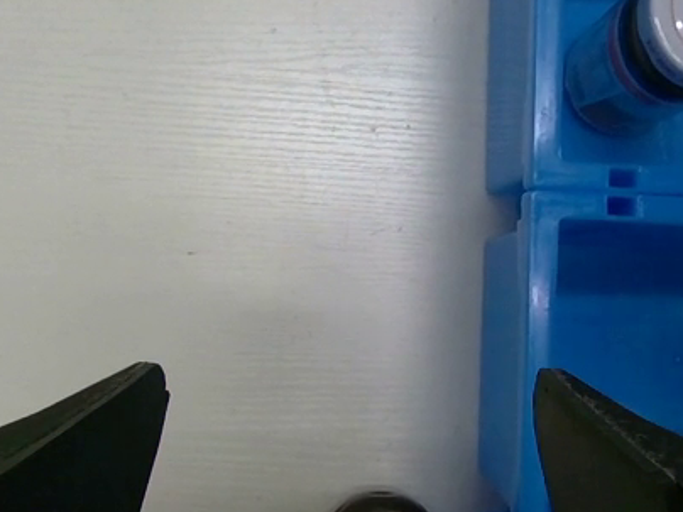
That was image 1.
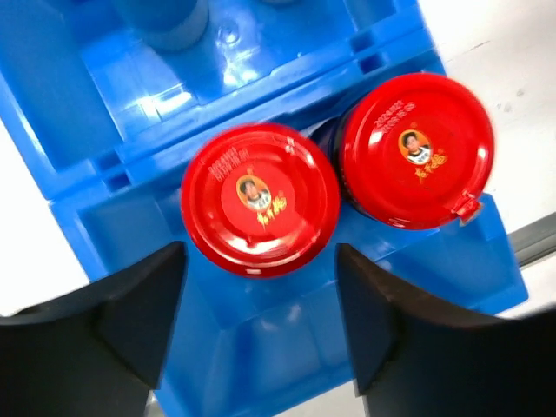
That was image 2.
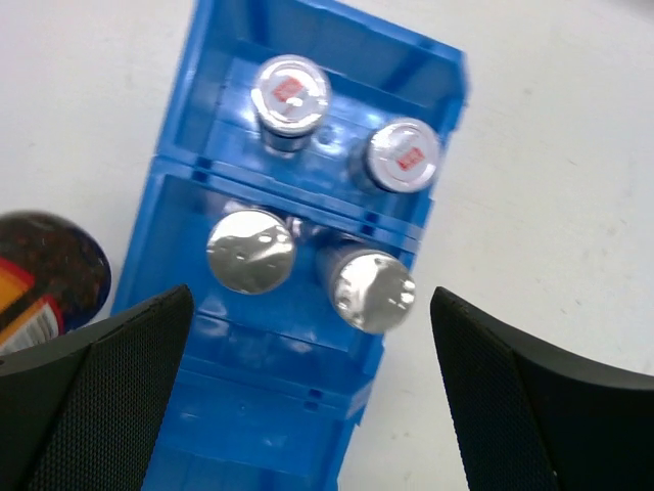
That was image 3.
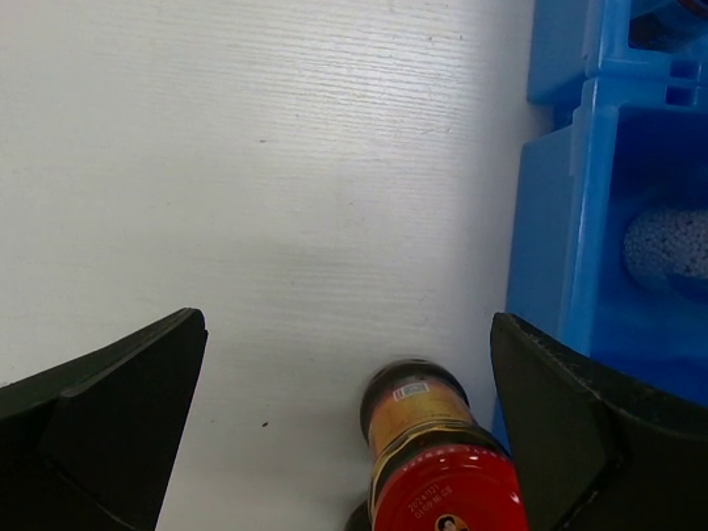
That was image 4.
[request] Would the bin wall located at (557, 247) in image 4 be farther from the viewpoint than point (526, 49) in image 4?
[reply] No
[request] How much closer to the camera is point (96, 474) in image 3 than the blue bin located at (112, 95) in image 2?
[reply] 17.1 cm
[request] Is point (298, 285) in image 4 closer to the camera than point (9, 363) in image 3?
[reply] No
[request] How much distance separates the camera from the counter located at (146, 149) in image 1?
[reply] Roughly 35.3 cm
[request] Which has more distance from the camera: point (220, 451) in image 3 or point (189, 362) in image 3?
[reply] Point (220, 451) in image 3
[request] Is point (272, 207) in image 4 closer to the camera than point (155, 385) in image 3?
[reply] No
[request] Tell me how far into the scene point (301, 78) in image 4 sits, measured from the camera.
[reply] Roughly 30.4 cm
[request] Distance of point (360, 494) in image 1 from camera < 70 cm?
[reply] Yes
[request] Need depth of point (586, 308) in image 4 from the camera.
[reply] Roughly 20.9 cm
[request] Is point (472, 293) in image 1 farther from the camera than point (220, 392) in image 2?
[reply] Yes
